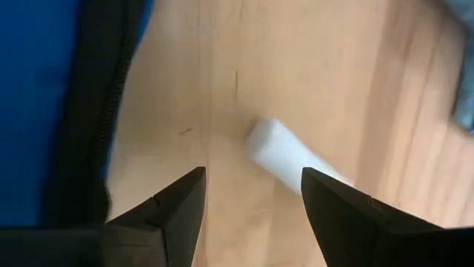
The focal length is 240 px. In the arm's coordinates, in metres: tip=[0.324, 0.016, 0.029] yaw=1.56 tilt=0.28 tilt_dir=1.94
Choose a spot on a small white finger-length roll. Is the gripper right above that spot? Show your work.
Small white finger-length roll: at (285, 157)
Going straight down, the gripper lands at: (236, 150)
Gap right in the picture ≈ 0.028 m
Gap up in the picture ≈ -0.004 m
Picture right, in the arm's axes = (cos(yaw), sin(yaw)) = (cos(1.56), sin(1.56)) = (0.011, 1.000)
Picture up, in the arm's axes = (-sin(yaw), cos(yaw)) = (-1.000, 0.011)
Move = gap right × picture right + gap up × picture up = 0.028 × (0.011, 1.000) + (-0.004) × (-1.000, 0.011) = (0.004, 0.028) m
Target = tip + move = (0.324, 0.016) + (0.004, 0.028) = (0.328, 0.044) m
Distance to move = √(0.004² + 0.028²) = 0.028 m
Lined up (within 0.02 m)? 0.028 ≥ 0.02, so no
